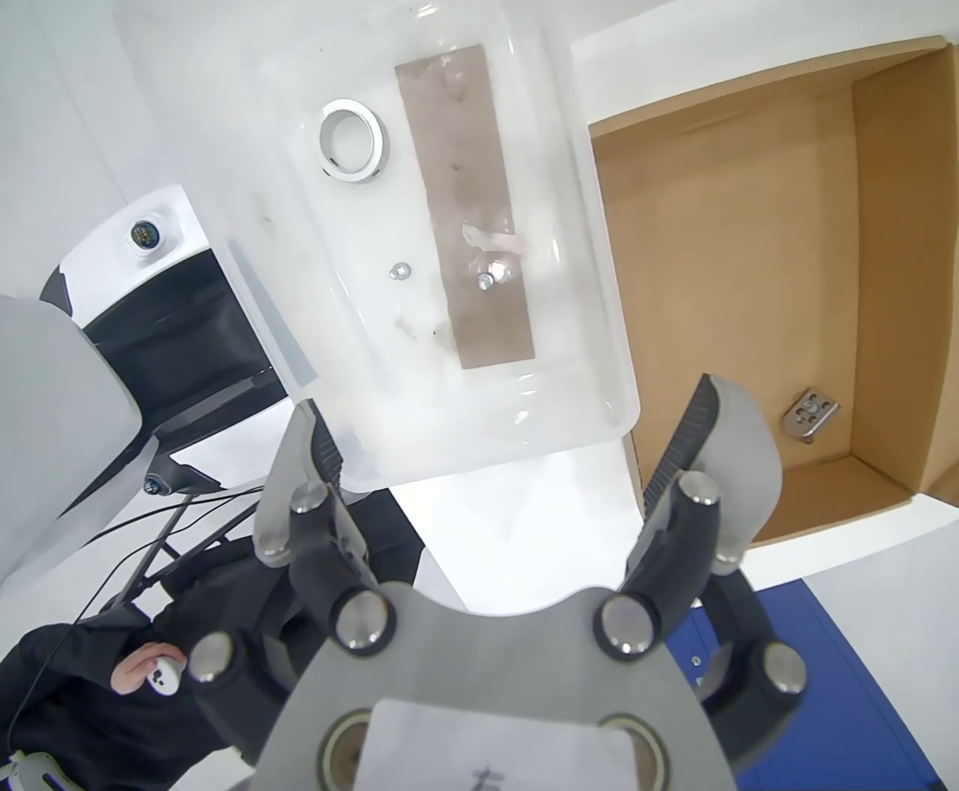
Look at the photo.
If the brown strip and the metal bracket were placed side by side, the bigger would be the brown strip.
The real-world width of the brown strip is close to 5.7 centimeters.
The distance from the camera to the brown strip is 25.3 centimeters.
